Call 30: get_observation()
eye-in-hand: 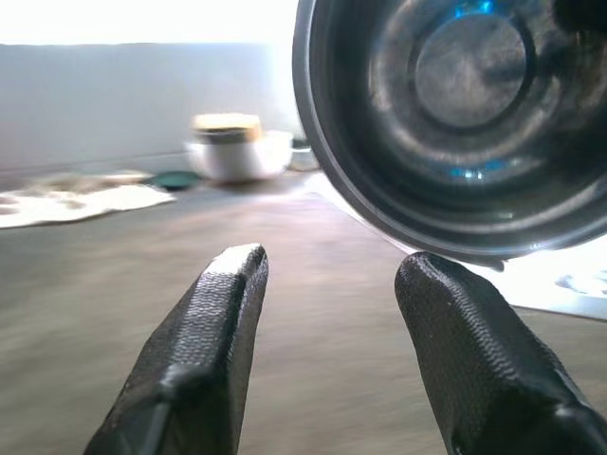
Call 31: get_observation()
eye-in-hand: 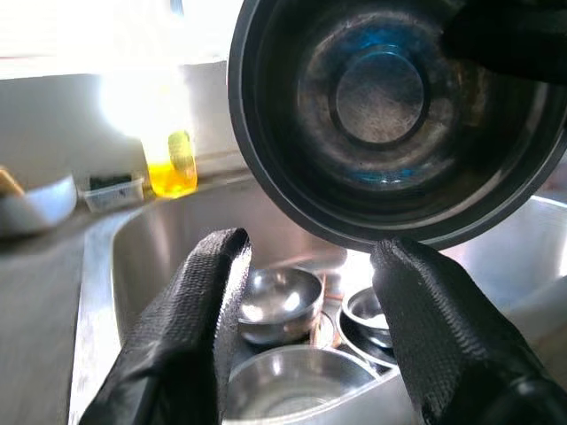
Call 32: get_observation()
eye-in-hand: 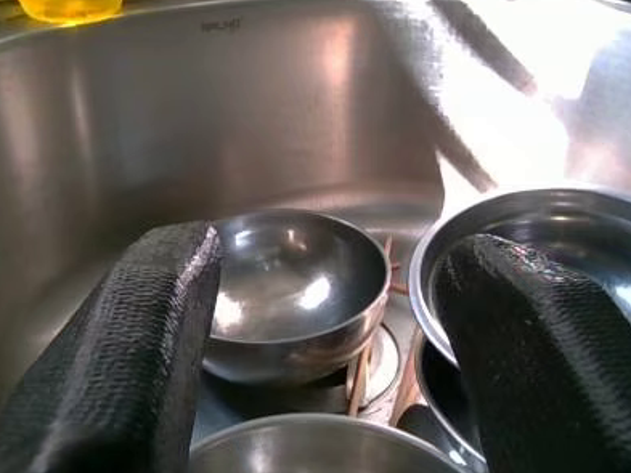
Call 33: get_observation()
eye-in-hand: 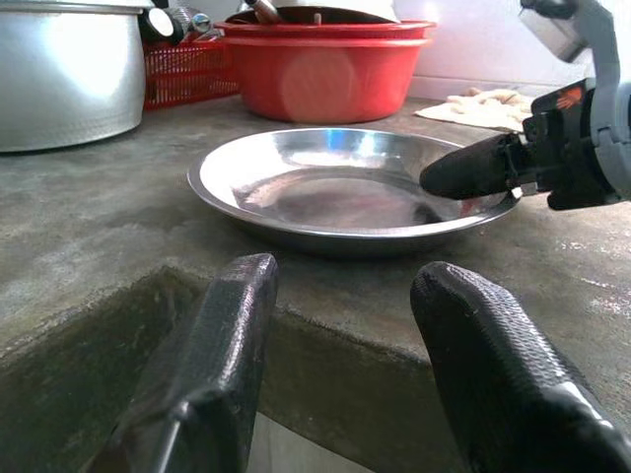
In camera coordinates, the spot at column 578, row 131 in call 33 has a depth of 17.9 cm.
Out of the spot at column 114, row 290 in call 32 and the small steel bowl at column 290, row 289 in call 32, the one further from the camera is the small steel bowl at column 290, row 289 in call 32.
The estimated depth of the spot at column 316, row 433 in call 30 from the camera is 14.5 cm.
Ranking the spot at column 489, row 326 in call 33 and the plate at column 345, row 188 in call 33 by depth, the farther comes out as the plate at column 345, row 188 in call 33.
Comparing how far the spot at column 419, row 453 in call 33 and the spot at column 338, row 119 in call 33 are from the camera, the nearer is the spot at column 419, row 453 in call 33.
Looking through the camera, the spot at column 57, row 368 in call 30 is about 18.6 cm away.
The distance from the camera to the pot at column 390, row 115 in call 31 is 16.4 cm.
